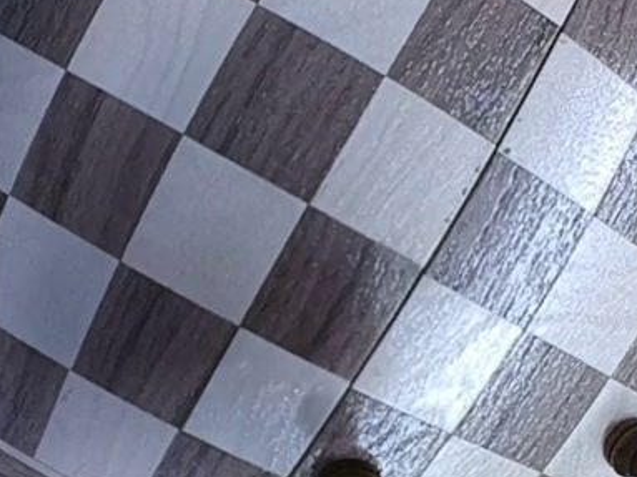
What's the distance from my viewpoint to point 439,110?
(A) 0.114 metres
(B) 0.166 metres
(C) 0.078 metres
(A)
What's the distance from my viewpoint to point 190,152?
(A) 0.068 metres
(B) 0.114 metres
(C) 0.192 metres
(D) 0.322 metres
(B)
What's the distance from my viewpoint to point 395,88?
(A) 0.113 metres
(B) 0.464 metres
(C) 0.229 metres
(A)
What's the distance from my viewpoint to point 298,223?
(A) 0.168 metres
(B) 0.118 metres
(B)
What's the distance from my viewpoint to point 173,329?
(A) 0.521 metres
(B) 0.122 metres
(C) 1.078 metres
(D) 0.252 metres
(B)
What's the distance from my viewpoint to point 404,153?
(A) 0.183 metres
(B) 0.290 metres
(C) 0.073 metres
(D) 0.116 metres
(D)
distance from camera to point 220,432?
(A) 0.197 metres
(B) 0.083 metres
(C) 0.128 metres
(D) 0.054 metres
(C)
